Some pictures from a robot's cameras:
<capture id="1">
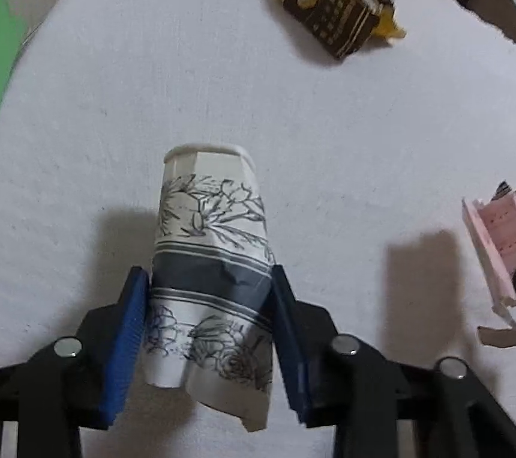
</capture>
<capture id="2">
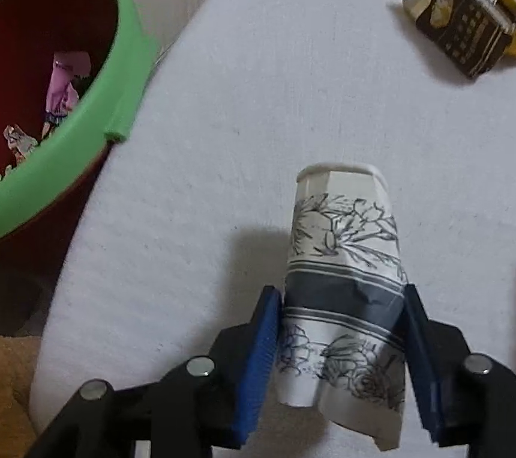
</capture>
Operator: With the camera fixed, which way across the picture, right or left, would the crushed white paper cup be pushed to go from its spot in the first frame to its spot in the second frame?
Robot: right
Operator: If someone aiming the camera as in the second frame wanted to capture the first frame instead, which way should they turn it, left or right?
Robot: right
